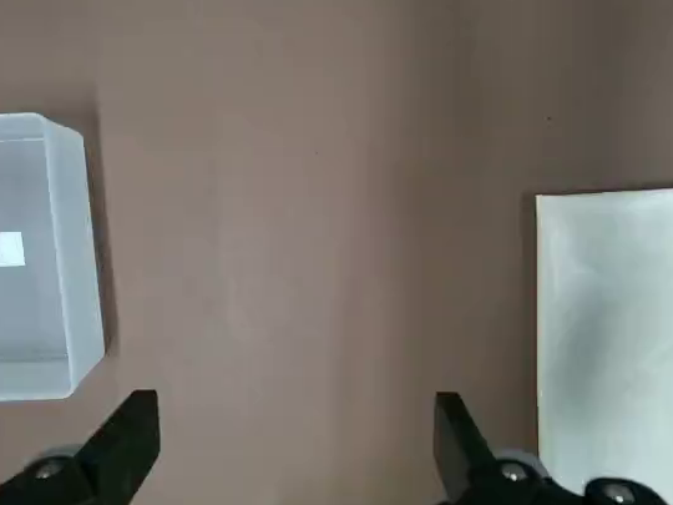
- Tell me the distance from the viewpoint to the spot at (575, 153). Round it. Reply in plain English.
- Measured from the camera, the spot at (575, 153) is 62 cm away.
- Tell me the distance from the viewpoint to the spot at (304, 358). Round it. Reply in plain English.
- Measured from the camera, the spot at (304, 358) is 65 cm away.
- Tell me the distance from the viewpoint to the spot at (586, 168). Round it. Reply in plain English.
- Measured from the camera, the spot at (586, 168) is 63 cm away.
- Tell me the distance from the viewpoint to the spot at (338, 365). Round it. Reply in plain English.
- Measured from the camera, the spot at (338, 365) is 66 cm away.
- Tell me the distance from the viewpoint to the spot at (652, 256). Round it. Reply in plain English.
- Measured from the camera, the spot at (652, 256) is 64 cm away.
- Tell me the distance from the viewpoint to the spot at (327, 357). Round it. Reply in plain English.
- Measured from the camera, the spot at (327, 357) is 65 cm away.
